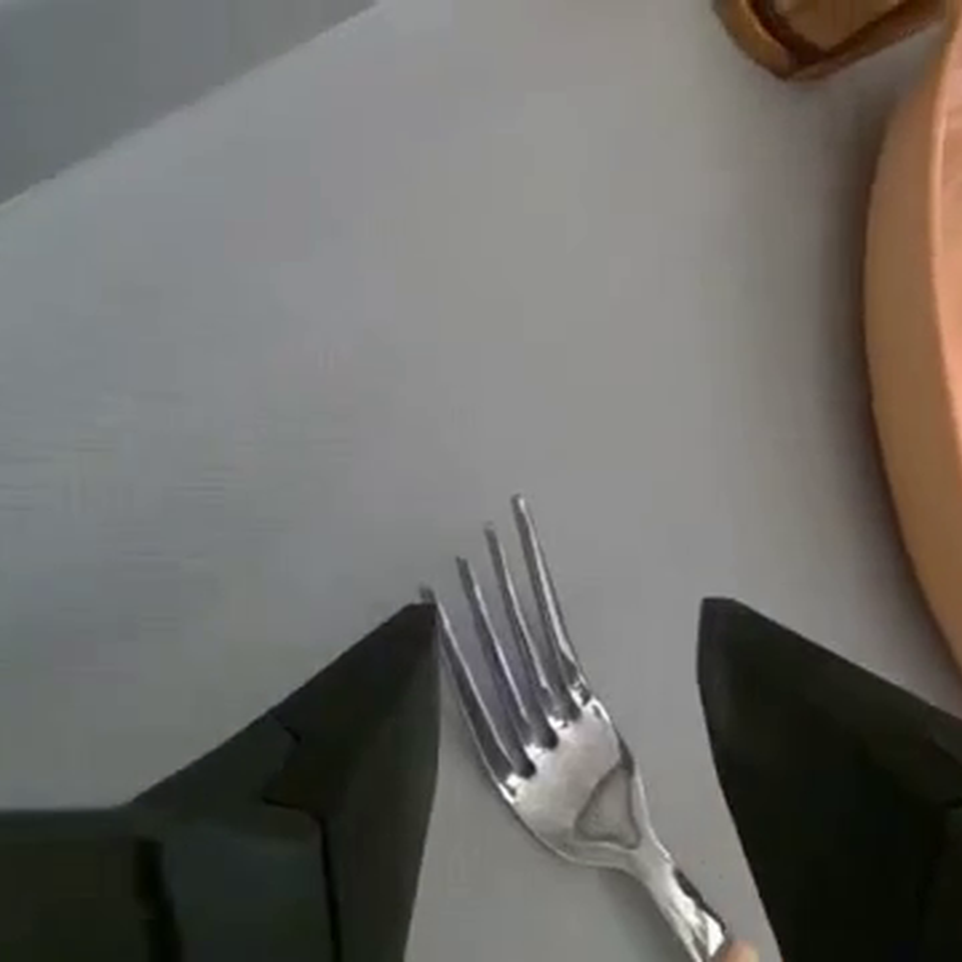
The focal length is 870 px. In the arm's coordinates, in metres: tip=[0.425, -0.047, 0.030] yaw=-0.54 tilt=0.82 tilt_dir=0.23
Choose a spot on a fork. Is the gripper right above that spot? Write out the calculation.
Fork: pixel (554, 752)
Spot straight below the gripper: (424, 643)
Gap right in the image ~ 0.026 m
Gap up in the image ~ -0.018 m
Image right, in the arm's axes = (cos(yaw), sin(yaw)) = (cos(-0.54), sin(-0.54)) = (0.858, -0.514)
Image up, in the arm's axes = (-sin(yaw), cos(yaw)) = (0.514, 0.858)
Move = gap right * image right + gap up * image up = 0.026 * (0.858, -0.514) + (-0.018) * (0.514, 0.858) = (0.013, -0.029) m
New position = tip + move = (0.425, -0.047) + (0.013, -0.029) = (0.438, -0.076) m
Length of the move = sqrt(0.013**2 + (-0.029)**2) = 0.032 m
Lined up (within 0.02 m)? 0.032 >= 0.02, so no
